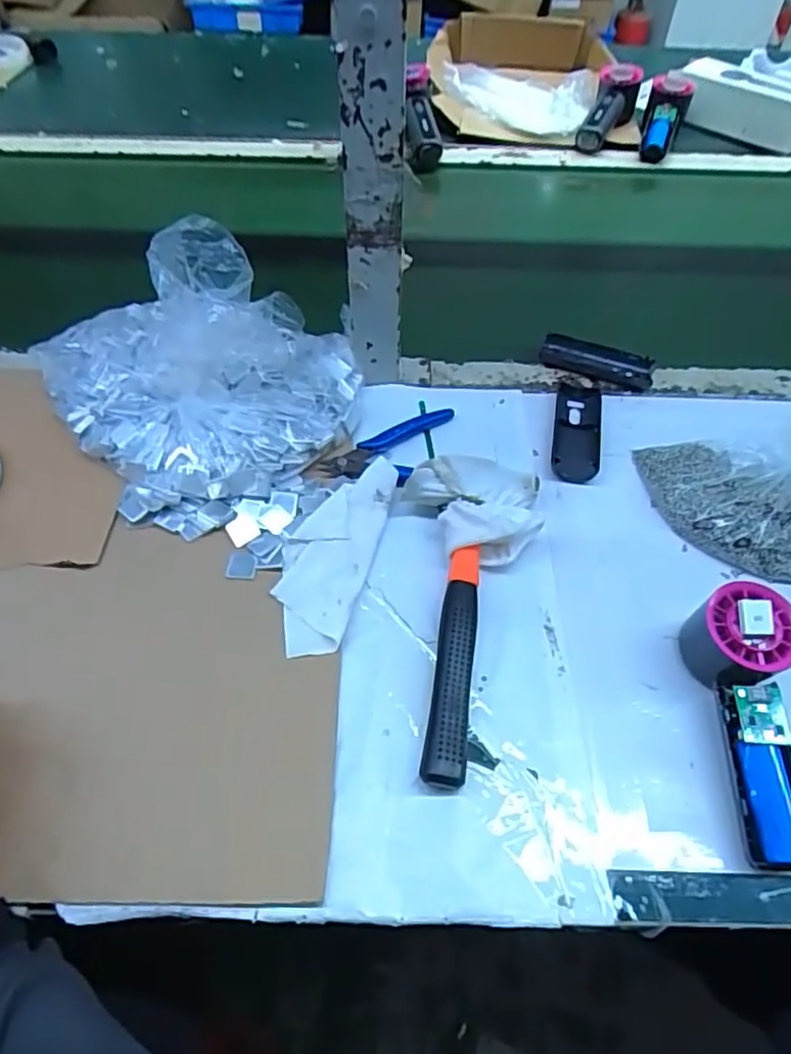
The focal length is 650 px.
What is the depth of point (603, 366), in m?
0.59
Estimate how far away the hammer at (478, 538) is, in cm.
42.9
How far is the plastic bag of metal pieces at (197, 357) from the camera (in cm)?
50.5
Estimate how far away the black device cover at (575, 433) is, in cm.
54.2
